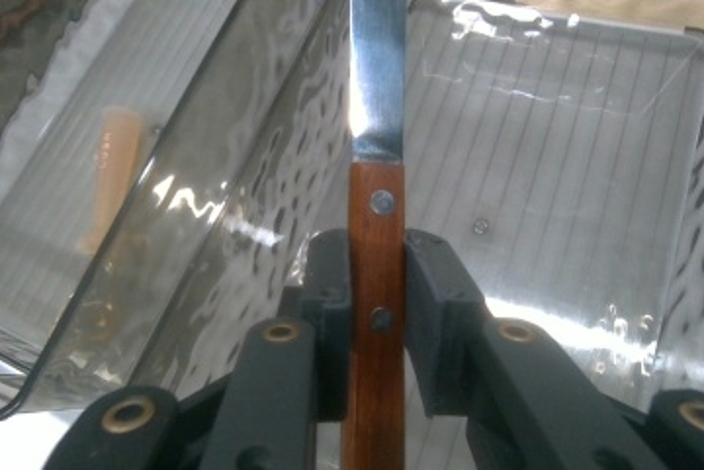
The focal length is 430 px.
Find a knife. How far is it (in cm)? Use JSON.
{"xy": [374, 422], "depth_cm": 8.3}
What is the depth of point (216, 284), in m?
0.200
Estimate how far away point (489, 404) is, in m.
0.064
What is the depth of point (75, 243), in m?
0.227
